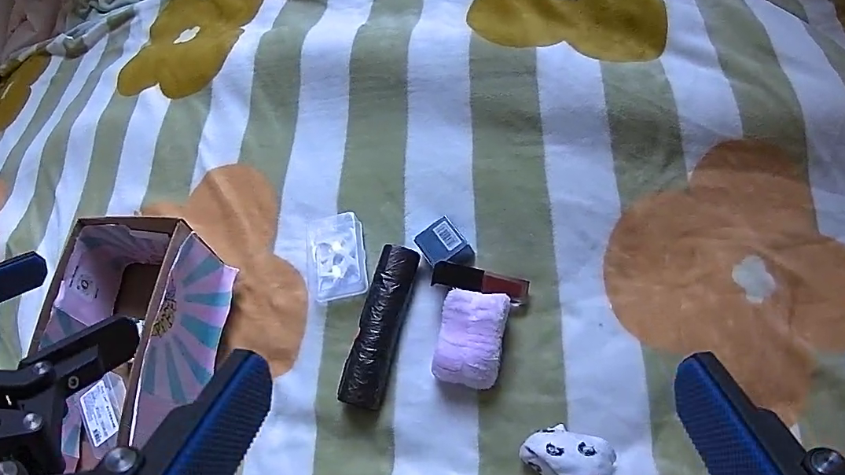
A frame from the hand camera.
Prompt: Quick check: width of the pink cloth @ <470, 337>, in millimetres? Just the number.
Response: 50

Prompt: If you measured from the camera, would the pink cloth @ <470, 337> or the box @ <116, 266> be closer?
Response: pink cloth

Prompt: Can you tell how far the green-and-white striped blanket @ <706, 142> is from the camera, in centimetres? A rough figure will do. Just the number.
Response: 43

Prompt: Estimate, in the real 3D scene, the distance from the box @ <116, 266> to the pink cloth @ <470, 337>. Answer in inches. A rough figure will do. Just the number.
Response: 16

